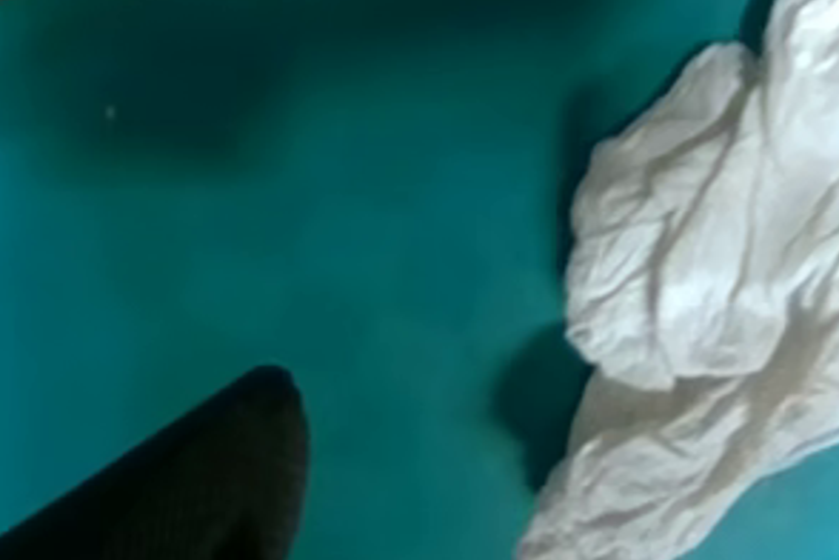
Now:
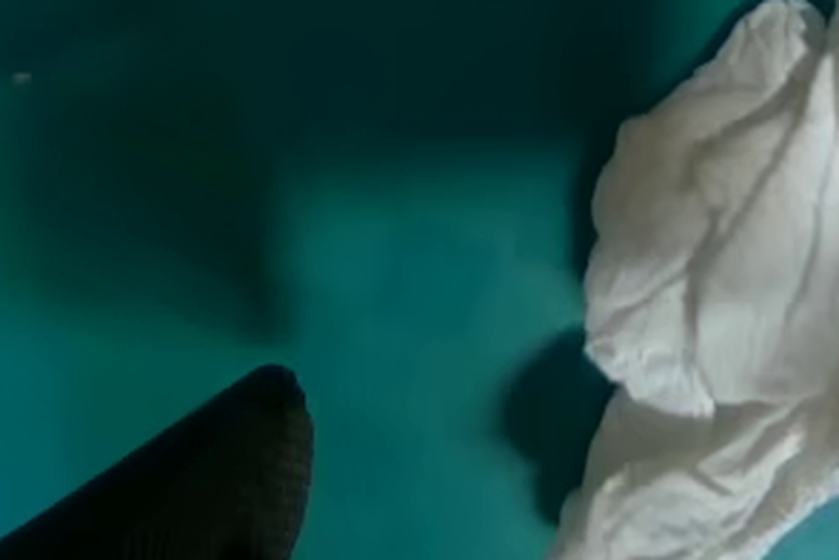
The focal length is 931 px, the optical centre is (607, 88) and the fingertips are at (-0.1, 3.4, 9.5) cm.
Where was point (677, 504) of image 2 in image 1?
[644, 464]
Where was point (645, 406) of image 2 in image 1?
[616, 382]
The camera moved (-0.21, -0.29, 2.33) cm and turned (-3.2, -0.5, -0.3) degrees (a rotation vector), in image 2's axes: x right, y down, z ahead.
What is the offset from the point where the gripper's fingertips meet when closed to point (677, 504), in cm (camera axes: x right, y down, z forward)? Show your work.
In image 1: (644, 464)
Lens distortion: small
Corrected for the turn = (644, 464) rotated by (3.2, 0.5, 0.3) degrees = (650, 405)
Parallax in y = 405 − 504 = -99 px
Pixels from centre = 405 − 88 = 317 px
Depth = (focal length × move down − pixels from centre × move ahead) / parallax = (931 × (-0.29) − 317 × 2.33) / (-99) = (-269.99 − 738.61) / (-99) = -1008.6 / (-99) = 10.2 cm
Right of the camera = (x − centre x) × depth / focal length = (677 − 607) × 10.2 / 931 = 0.8 cm
Down from the camera = (y − centre y) × depth / focal length = (504 − 88) × 10.2 / 931 = 4.6 cm
Offset = (right, down, depth) − fingertips = (0.8, 4.6, 10.2) − (-0.1, 3.4, 9.5) = (0.9, 1.2, 0.7) cm
Would the fingertips close on that exact spot? maybe
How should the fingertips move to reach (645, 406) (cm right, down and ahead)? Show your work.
In image 1: (616, 382)
Lens distortion: small
Corrected for the turn = (616, 382) rotated by (3.2, 0.5, 0.3) degrees = (623, 326)
Parallax in y = 326 − 406 = -80 px
Pixels from centre = 326 − 88 = 238 px
Depth = (focal length × move down − pixels from centre × move ahead) / parallax = (931 × (-0.29) − 238 × 2.33) / (-80) = (-269.99 − 554.54) / (-80) = -824.53 / (-80) = 10.3 cm
Right of the camera = (x − centre x) × depth / focal length = (645 − 607) × 10.3 / 931 = 0.4 cm
Down from the camera = (y − centre y) × depth / focal length = (406 − 88) × 10.3 / 931 = 3.5 cm
Offset = (right, down, depth) − fingertips = (0.4, 3.5, 10.3) − (-0.1, 3.4, 9.5) = (0.5, 0.1, 0.8) cm
Would the fingertips close on that exact spot? maybe
